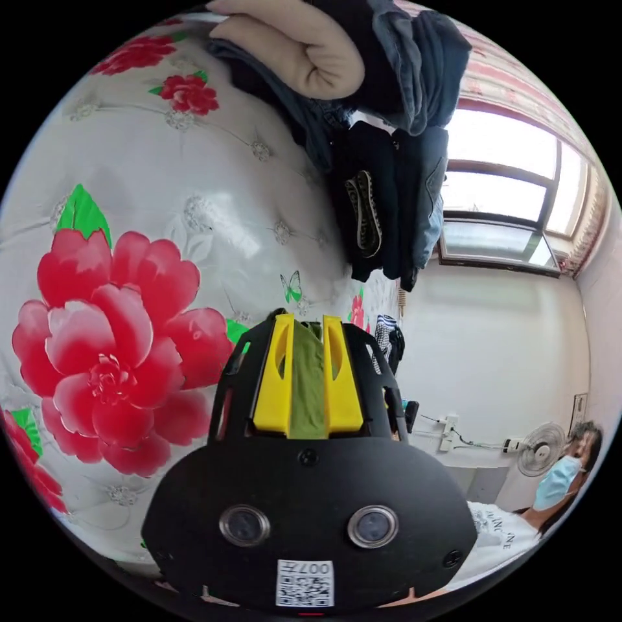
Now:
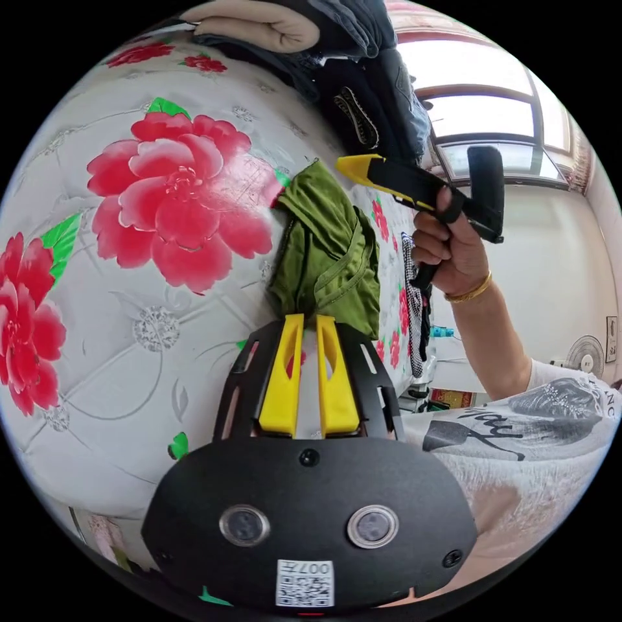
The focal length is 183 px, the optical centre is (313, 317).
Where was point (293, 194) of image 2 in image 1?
hidden
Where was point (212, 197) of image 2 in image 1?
hidden
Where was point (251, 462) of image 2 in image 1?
on the gripper
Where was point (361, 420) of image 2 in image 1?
on the gripper
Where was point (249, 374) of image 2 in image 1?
on the gripper
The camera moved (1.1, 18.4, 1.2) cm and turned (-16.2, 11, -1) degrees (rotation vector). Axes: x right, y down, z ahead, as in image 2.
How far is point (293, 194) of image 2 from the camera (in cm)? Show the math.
Match in image 1: hidden, so can't triangulate
Depth by eye ~ 19.3 cm
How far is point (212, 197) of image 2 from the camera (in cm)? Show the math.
Match in image 1: hidden, so can't triangulate
Depth by eye ~ 13.1 cm
